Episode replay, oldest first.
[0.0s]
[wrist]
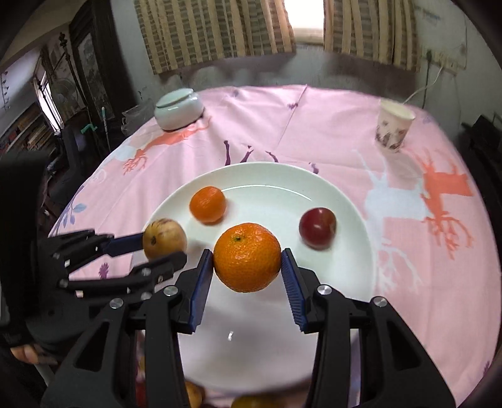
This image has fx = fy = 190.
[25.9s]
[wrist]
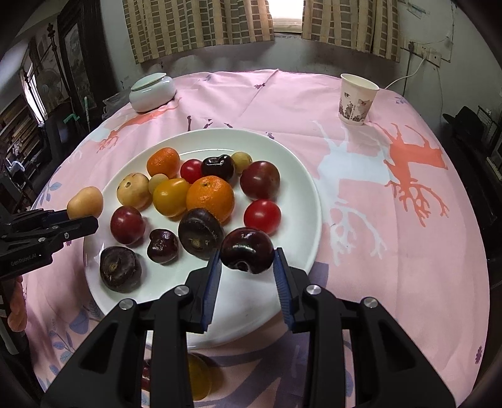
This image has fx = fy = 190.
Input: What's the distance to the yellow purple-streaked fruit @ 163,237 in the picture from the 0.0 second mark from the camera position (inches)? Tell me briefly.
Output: Roughly 6.1 inches from the viewpoint.
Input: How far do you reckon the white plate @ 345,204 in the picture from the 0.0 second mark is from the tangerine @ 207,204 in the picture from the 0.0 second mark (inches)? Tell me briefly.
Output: Straight line: 6.0 inches.
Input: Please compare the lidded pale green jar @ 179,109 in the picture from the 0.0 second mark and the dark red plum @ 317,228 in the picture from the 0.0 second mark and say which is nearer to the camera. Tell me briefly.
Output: I'd say the dark red plum.
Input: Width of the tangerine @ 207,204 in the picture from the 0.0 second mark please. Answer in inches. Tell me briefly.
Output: Around 1.7 inches across.
